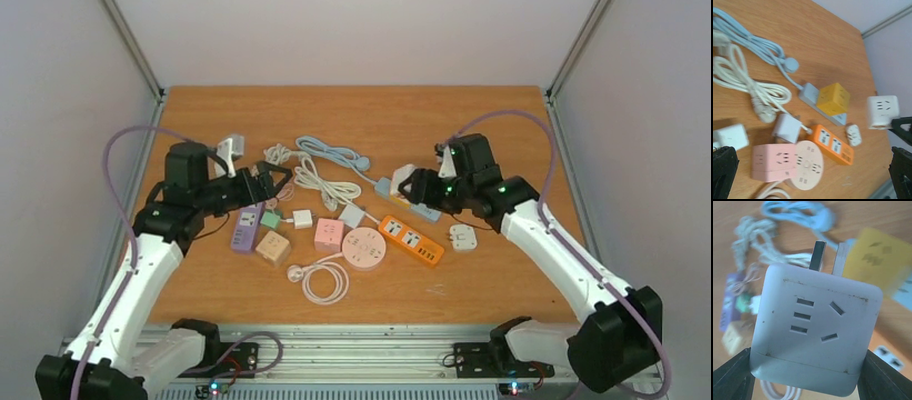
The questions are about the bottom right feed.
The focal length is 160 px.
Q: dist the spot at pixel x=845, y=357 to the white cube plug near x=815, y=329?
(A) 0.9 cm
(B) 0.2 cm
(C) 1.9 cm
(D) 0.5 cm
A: (C)
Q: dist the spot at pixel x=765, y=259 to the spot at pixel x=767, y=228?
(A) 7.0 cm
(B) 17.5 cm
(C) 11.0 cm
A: (A)
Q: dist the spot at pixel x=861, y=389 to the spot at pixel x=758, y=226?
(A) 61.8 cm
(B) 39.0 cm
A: (B)
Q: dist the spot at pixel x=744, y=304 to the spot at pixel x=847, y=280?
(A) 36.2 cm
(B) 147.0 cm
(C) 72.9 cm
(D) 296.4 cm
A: (A)
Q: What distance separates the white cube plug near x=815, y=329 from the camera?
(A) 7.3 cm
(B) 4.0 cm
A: (A)
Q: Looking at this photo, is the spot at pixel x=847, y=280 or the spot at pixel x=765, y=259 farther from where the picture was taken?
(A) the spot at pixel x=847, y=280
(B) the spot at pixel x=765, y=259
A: (B)
